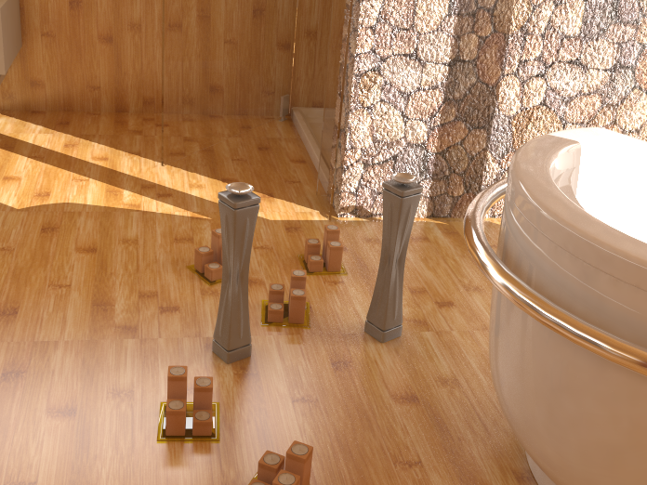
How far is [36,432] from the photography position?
6.05ft

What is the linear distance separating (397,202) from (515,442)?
65 centimetres

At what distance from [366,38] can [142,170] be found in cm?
111

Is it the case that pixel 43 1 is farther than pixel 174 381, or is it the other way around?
pixel 43 1

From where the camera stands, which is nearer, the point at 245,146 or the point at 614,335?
the point at 614,335

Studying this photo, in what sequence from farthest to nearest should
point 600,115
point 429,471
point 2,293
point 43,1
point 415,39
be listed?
point 43,1 > point 600,115 > point 415,39 > point 2,293 > point 429,471

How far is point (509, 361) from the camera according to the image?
165 cm

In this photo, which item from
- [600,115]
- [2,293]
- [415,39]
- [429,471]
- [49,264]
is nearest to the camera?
[429,471]

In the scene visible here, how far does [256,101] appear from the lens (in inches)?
149

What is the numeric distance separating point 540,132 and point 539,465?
1626 millimetres

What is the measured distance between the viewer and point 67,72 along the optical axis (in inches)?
150

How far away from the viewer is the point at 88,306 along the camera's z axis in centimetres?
234

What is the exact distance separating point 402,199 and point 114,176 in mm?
1506

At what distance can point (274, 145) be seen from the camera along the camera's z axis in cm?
371

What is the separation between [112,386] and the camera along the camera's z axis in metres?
2.02

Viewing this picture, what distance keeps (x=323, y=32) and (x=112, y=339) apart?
2247mm

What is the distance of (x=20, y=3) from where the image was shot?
3.64m

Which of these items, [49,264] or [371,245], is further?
[371,245]

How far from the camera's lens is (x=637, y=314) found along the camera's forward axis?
4.39 ft

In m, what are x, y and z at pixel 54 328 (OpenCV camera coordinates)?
(-0.73, 0.23, 2.22)

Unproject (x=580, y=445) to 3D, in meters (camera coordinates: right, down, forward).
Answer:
(0.46, 0.36, 1.51)

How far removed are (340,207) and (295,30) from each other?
128 cm

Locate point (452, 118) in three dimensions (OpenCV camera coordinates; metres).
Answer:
(0.46, -0.44, 2.92)
